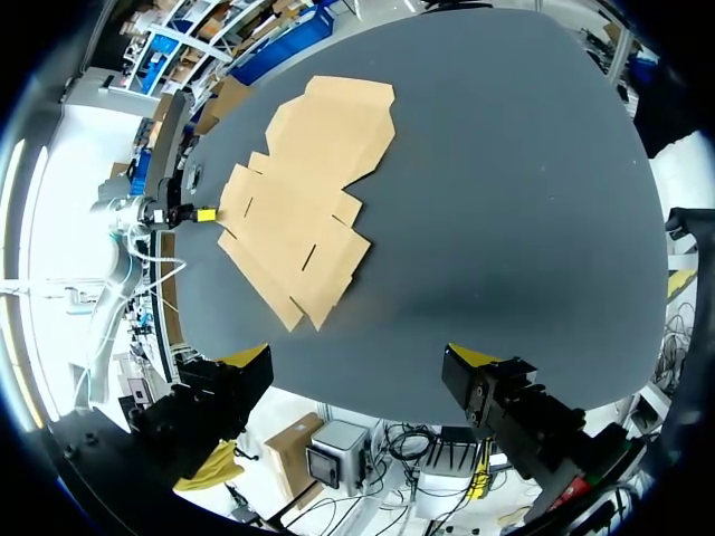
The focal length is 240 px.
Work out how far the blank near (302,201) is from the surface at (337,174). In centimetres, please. About 7.2 cm
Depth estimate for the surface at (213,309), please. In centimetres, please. About 48.5 cm
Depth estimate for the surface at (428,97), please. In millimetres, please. About 253 mm
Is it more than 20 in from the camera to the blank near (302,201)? No
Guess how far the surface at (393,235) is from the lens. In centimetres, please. About 28.0 cm
